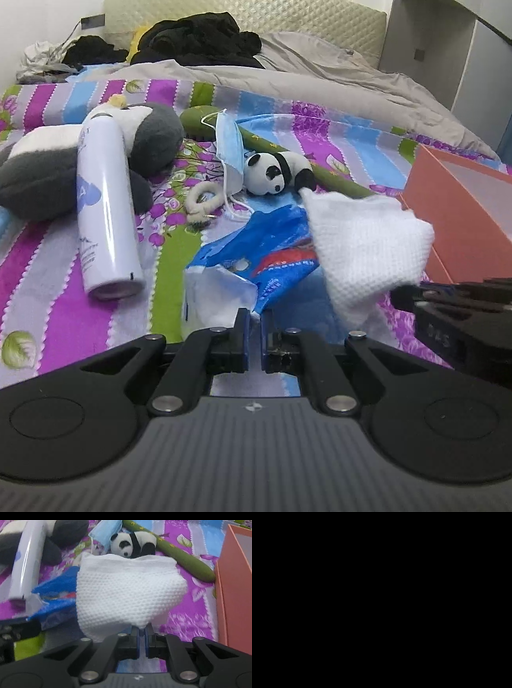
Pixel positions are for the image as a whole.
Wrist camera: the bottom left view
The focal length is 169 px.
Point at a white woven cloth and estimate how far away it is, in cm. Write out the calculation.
Location: (126, 592)
Edges: (76, 597), (181, 600)
Apparent size = √((181 - 76)² + (600 - 597)²) = 105 px
Real size ≈ 9.3 cm
Depth = focal length × real size / apparent size = 169 × 9.3 / 105 = 15.0 cm
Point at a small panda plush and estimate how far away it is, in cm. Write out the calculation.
Location: (132, 544)
Edges: (110, 546), (157, 543)
Apparent size = √((157 - 110)² + (546 - 543)²) = 47 px
Real size ≈ 10.3 cm
Depth = focal length × real size / apparent size = 169 × 10.3 / 47 = 37.0 cm
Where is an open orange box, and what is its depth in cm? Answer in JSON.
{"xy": [248, 592], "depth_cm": 15.3}
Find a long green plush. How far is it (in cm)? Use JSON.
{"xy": [182, 557], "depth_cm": 34.7}
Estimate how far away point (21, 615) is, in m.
0.240
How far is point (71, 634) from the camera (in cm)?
22.5
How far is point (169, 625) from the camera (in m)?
0.237
